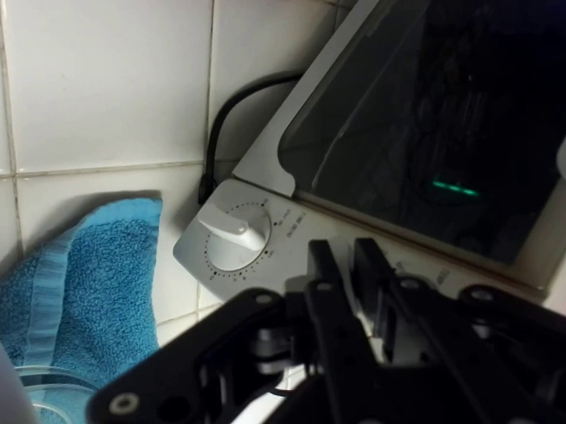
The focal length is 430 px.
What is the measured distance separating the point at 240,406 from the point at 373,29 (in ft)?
0.879

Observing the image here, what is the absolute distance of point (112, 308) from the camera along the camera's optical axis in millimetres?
253

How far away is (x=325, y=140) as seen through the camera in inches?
10.65

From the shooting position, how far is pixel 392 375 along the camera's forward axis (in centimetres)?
9.2

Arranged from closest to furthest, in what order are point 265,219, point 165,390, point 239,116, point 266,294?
point 165,390 < point 266,294 < point 265,219 < point 239,116

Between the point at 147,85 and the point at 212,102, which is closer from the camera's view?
the point at 147,85

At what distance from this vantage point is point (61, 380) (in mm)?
221

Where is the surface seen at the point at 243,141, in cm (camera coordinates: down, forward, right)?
(-4.9, 30.0, -2.8)

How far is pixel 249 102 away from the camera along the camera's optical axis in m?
0.293

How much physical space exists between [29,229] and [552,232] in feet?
0.780

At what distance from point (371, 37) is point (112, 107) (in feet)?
0.584

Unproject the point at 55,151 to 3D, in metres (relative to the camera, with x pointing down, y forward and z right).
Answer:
(-0.031, 0.216, -0.116)

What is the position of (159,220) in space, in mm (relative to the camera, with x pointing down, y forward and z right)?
(5, 272, -79)

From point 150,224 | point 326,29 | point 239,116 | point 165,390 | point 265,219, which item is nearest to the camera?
point 165,390

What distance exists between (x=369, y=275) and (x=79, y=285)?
6.57 inches

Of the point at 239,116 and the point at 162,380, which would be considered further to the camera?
the point at 239,116

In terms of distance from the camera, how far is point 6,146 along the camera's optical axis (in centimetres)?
20.0

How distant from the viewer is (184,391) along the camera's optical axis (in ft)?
0.283

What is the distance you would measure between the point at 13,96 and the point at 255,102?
0.148 metres

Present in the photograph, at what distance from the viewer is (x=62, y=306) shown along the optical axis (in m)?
0.237

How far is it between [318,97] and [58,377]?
0.221 m

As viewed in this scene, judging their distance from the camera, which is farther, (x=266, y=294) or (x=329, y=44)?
(x=329, y=44)

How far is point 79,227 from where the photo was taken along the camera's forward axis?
0.223 meters
